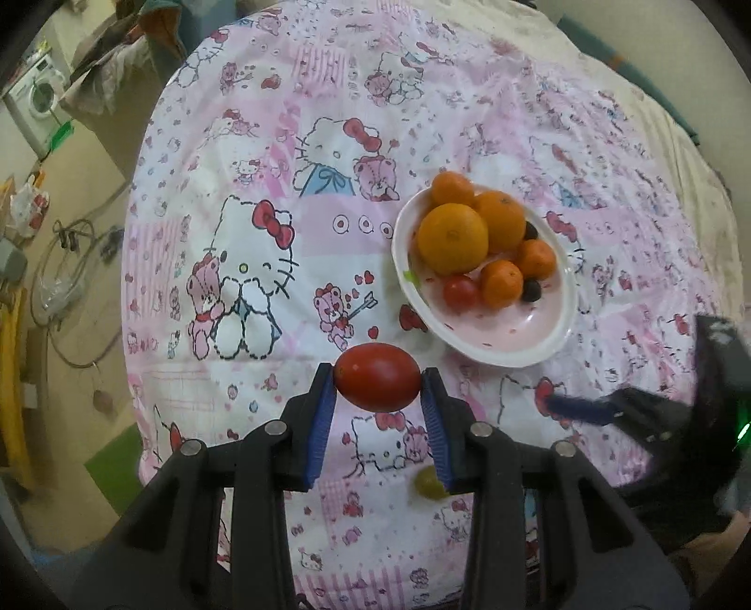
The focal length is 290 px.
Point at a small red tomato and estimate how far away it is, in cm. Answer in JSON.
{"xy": [460, 291], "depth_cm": 23.5}
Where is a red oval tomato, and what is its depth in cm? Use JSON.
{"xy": [376, 384], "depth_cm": 11.0}
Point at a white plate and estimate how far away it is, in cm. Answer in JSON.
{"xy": [507, 359], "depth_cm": 21.5}
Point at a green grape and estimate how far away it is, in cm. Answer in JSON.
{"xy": [428, 483], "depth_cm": 17.7}
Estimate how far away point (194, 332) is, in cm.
19.1
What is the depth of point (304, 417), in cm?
8.4
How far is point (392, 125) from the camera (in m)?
0.30
